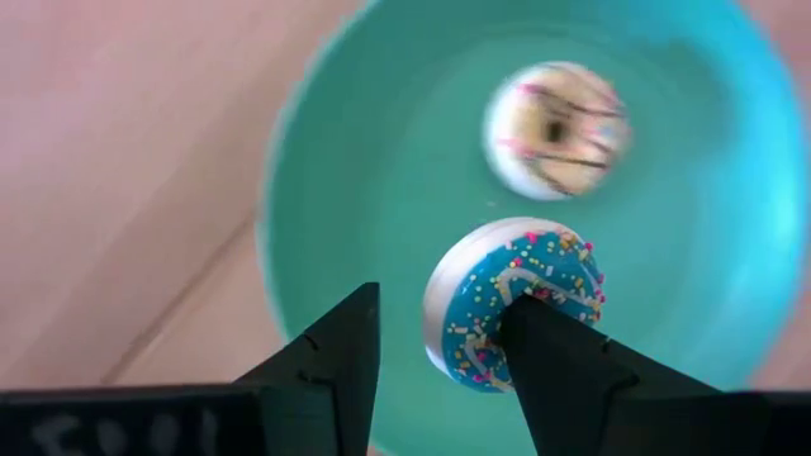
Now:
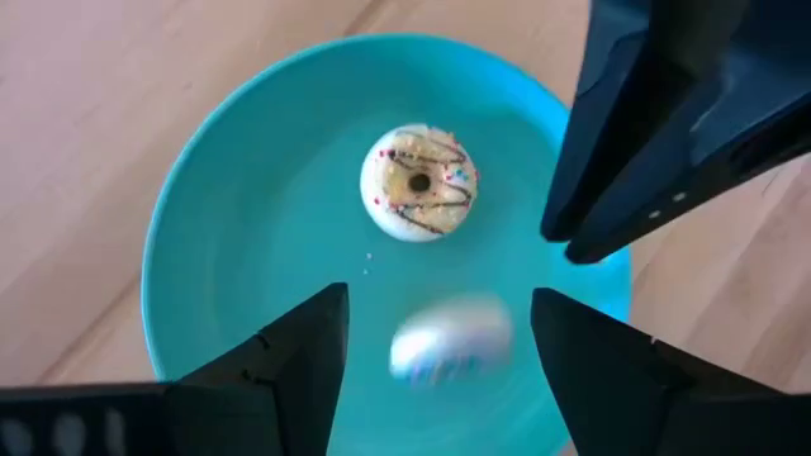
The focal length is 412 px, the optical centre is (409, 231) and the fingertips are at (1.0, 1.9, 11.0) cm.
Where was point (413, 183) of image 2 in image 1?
[550, 130]
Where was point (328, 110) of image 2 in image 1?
[458, 36]
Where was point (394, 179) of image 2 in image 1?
[530, 121]
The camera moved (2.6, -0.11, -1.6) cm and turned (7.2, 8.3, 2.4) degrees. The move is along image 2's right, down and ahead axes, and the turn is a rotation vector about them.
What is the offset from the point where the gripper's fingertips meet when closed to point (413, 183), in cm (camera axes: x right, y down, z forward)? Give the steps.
Match in image 1: (550, 130)
Lens distortion: small
With the camera's turn undone = (550, 130) rotated by (-7.2, -8.3, -2.4) degrees = (481, 182)
Disparity in x = 481 - 413 = 68 px
Pixels from centre = 481 - 409 = 72 px
Depth = (focal length · move right - pixels from centre · move ahead) / disparity = (412 · 2.6 - 72 · (-1.6)) / 68 = (1071.2 - (-115.2)) / 68 = 1186.4 / 68 = 17.4 cm
Right of the camera = (x - centre x) · depth / focal length = (413 - 409) · 17.4 / 412 = 0.2 cm
Down from the camera = (y - centre y) · depth / focal length = (183 - 231) · 17.4 / 412 = -2.0 cm
Offset = (right, down, depth) - fingertips = (0.2, -2.0, 17.4) - (1.0, 1.9, 11.0) = (-0.8, -3.9, 6.4) cm
Would closing now pinch that exact spot? no
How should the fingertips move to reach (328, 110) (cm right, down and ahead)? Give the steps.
Match in image 1: (458, 36)
Lens distortion: small
With the camera's turn undone = (458, 36) rotated by (-7.2, -8.3, -2.4) degrees = (390, 96)
Disparity in x = 390 - 328 = 62 px
Pixels from centre = 390 - 409 = -19 px
Depth = (focal length · move right - pixels from centre · move ahead) / disparity = (412 · 2.6 - (-19) · (-1.6)) / 62 = (1071.2 - 30.4) / 62 = 1040.8 / 62 = 16.8 cm
Right of the camera = (x - centre x) · depth / focal length = (328 - 409) · 16.8 / 412 = -3.3 cm
Down from the camera = (y - centre y) · depth / focal length = (110 - 231) · 16.8 / 412 = -4.9 cm
Offset = (right, down, depth) - fingertips = (-3.3, -4.9, 16.8) - (1.0, 1.9, 11.0) = (-4.3, -6.8, 5.8) cm
Would closing now pinch that exact spot? no
